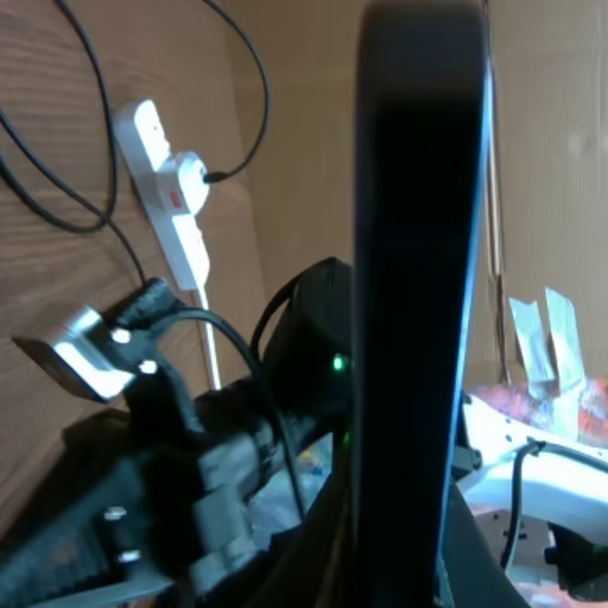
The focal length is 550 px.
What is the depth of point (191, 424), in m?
0.245
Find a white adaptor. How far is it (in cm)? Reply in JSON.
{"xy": [169, 174], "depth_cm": 51.8}
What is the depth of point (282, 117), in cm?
96.3
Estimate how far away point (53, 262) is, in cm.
39.0
